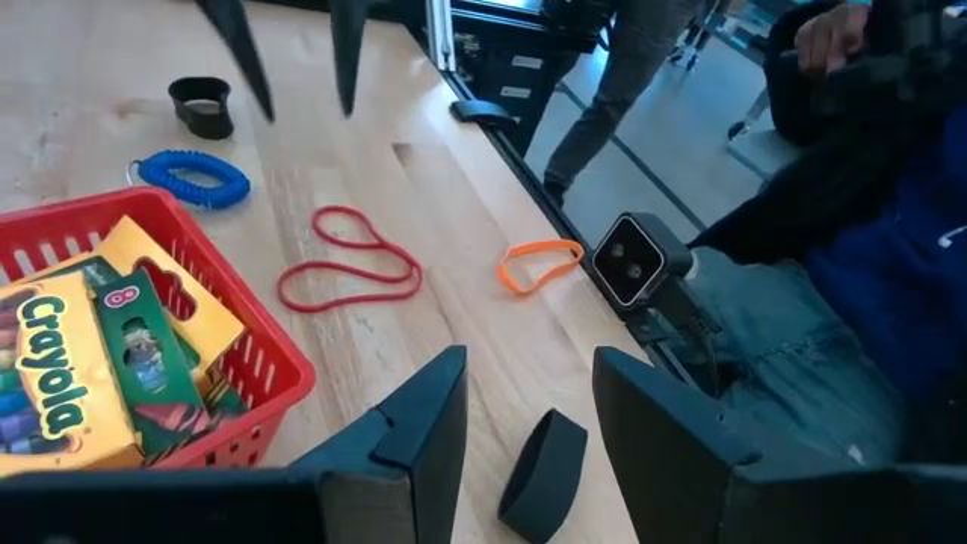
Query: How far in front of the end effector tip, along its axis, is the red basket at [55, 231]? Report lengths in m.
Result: 0.068m along the approach axis.
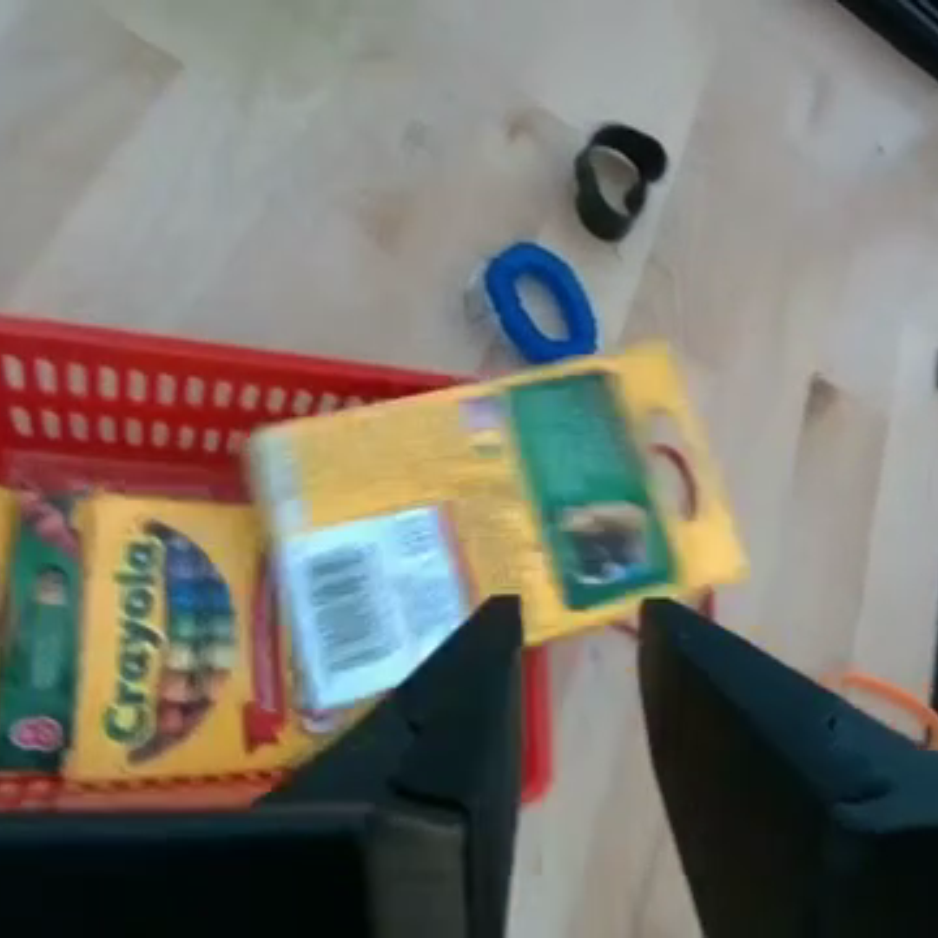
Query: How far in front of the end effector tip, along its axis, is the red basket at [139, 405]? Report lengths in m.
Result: 0.114m along the approach axis.
